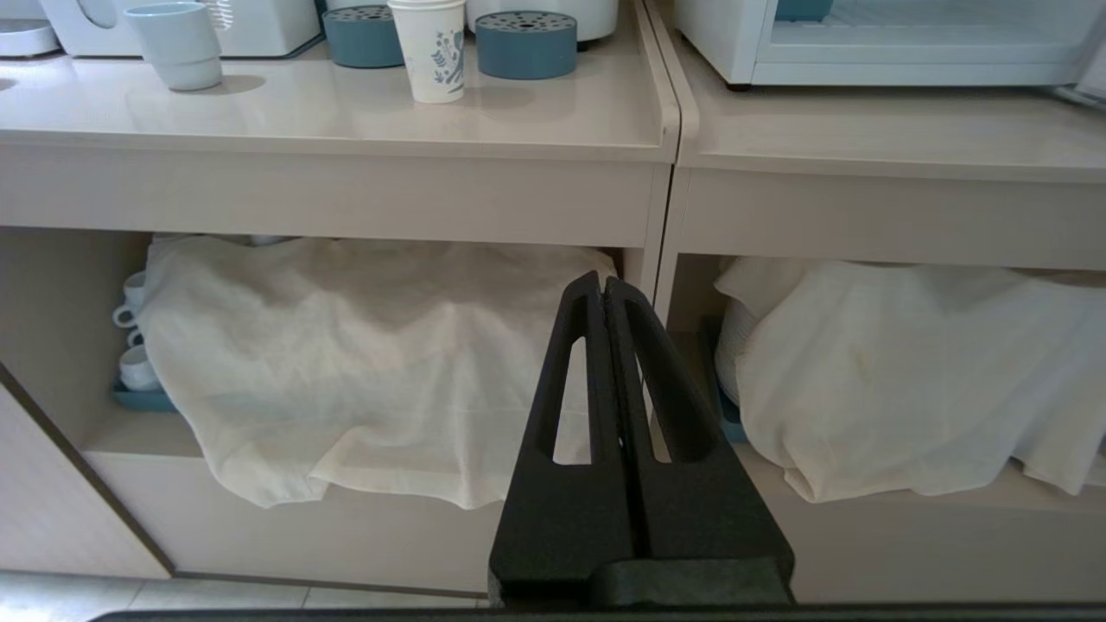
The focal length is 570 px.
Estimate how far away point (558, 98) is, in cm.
58.4
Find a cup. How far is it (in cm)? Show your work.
Position in the image: (178, 41)
Edge pixels: (143, 57), (215, 32)
Size in the image = sqrt((215 - 143)**2 + (57 - 32)**2) = 76 px
Physical size ~ 7.5 cm
Distance from the camera = focal length * physical size / size in the image = 570 * 7.5 / 76 = 56.2 cm
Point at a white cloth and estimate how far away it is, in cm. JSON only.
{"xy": [347, 351], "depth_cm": 78.4}
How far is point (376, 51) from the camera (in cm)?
66.0
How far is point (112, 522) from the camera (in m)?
0.923
